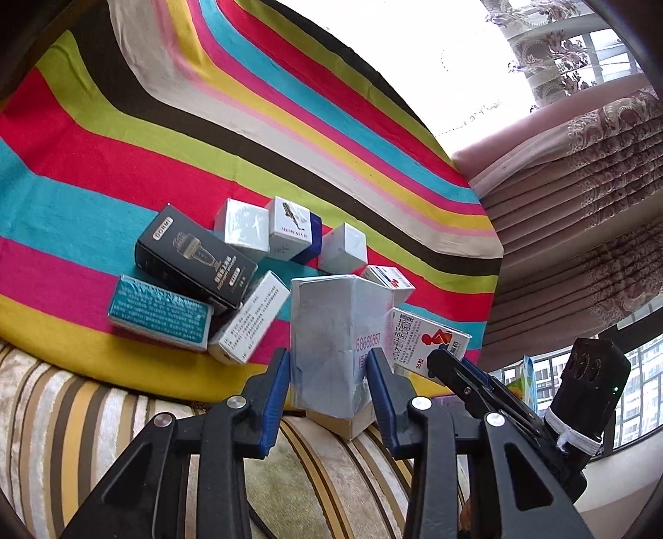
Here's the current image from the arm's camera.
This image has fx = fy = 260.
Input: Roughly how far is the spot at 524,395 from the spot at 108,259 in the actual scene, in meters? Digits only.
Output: 0.979
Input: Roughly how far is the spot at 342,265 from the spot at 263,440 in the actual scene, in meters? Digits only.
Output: 0.218
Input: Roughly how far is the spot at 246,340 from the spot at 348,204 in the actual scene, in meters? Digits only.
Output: 0.272
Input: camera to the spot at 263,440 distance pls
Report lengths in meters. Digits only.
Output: 0.066
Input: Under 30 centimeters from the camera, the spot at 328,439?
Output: Yes
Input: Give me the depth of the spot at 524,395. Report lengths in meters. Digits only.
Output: 0.582
